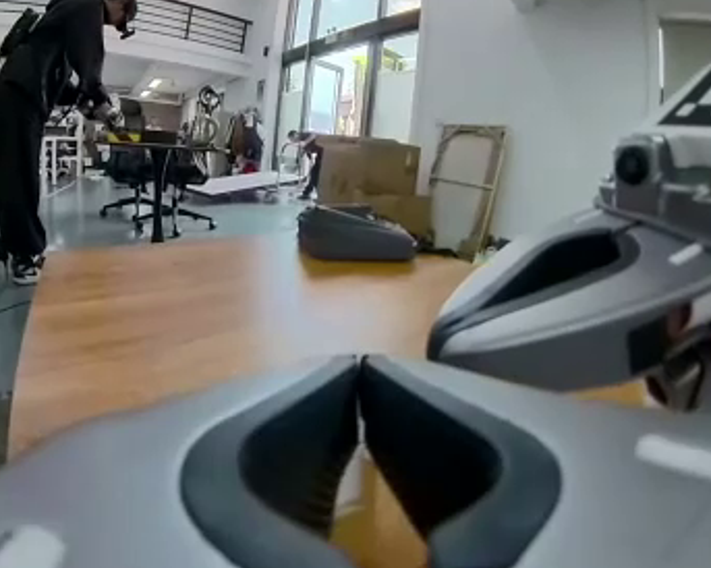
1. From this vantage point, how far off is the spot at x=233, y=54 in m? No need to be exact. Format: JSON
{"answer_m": 4.6}
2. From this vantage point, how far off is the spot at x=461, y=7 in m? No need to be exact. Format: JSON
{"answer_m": 2.3}
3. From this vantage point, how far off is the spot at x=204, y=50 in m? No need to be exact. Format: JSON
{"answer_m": 4.3}
